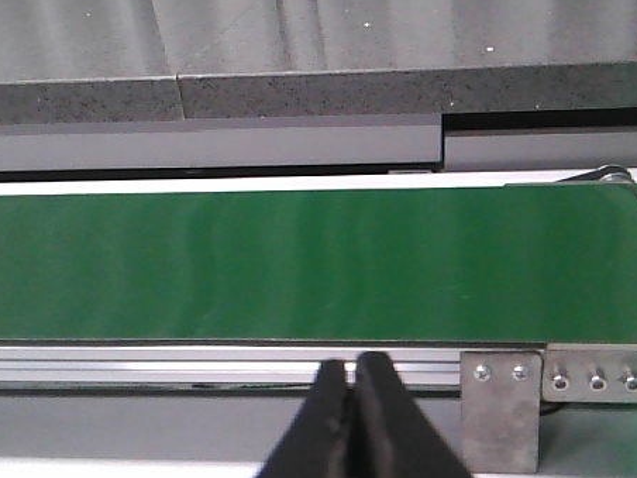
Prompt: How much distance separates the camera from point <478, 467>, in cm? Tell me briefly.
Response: The camera is 32.2 cm from point <478, 467>.

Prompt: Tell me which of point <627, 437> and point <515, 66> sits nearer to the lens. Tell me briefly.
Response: Point <627, 437>, it seems.

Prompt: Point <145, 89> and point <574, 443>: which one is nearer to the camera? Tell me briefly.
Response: Point <574, 443>, I think.

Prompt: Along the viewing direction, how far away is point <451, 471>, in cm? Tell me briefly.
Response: The camera is 7.8 cm from point <451, 471>.

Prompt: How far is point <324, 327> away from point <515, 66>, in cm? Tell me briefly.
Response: Estimated: 33.1 cm.

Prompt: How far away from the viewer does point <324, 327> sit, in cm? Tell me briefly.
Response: That's 31.3 cm.

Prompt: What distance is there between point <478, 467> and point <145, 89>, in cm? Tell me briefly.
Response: They're about 42.4 cm apart.

